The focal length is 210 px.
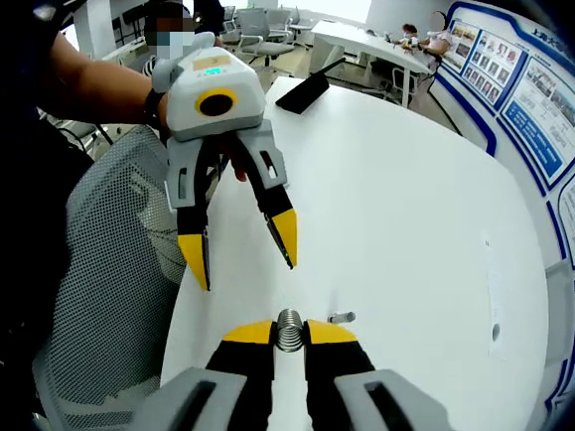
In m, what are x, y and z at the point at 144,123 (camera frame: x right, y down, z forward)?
(-0.177, -0.115, 0.197)

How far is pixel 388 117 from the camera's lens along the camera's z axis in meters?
0.51

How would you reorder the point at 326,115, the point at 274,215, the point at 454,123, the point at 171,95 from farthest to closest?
the point at 454,123 > the point at 326,115 > the point at 274,215 > the point at 171,95

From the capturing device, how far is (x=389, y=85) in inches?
70.90

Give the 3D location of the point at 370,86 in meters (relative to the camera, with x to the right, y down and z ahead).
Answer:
(1.010, -1.587, 2.067)

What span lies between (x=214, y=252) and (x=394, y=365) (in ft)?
0.98

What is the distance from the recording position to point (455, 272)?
0.28 m

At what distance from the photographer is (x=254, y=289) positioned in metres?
0.25

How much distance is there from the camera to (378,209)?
1.086ft

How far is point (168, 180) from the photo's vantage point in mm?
149

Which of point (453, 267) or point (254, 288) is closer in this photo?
point (254, 288)

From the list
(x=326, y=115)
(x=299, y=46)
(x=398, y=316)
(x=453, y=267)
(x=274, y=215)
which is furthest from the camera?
(x=299, y=46)

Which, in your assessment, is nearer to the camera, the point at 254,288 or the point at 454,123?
the point at 254,288

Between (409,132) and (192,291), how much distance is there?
0.62m

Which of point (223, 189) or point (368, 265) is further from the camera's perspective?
point (223, 189)

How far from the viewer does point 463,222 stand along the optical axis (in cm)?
34.0

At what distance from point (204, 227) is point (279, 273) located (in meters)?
0.14

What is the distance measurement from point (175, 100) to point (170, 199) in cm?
7.7

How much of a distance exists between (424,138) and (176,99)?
24.36 inches

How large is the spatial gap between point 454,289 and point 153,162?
505 millimetres

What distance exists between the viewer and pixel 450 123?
7.319ft

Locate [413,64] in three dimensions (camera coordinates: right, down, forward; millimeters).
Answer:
(1136, -1399, 1268)

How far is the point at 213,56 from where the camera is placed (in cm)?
10.7
